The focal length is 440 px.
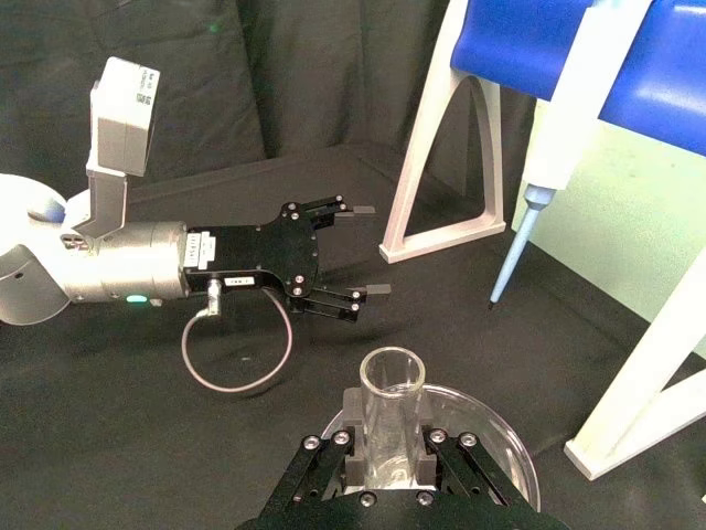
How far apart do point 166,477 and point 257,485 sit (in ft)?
0.218

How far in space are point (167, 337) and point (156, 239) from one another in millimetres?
146

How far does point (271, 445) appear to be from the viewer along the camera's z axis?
1.055 feet

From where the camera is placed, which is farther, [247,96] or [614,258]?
[614,258]

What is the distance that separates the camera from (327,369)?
37.8 centimetres

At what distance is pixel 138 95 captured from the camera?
20.1cm

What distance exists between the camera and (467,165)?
85.3cm

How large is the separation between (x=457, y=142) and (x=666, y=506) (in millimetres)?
664

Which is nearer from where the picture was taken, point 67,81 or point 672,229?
point 67,81

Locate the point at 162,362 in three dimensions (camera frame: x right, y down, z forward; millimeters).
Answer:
(-169, 86, 386)

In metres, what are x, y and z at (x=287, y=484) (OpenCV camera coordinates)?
(-0.017, 0.059, 0.117)

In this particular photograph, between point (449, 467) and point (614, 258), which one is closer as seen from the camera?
point (449, 467)

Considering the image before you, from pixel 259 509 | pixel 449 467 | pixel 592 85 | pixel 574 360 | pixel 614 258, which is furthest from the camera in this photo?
pixel 614 258

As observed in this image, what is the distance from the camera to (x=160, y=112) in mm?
625

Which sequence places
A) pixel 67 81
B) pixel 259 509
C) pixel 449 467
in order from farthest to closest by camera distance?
pixel 67 81 > pixel 259 509 > pixel 449 467

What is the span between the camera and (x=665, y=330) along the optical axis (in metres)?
0.241

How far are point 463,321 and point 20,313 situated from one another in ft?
1.193

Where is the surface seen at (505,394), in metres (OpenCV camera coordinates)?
(0.126, 0.106, 0.355)

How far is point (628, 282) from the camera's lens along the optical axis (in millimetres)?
742

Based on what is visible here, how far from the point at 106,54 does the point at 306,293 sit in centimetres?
49.0

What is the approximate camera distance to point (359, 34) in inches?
26.69

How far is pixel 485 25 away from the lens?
35.5 centimetres

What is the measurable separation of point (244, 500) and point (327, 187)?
461 millimetres
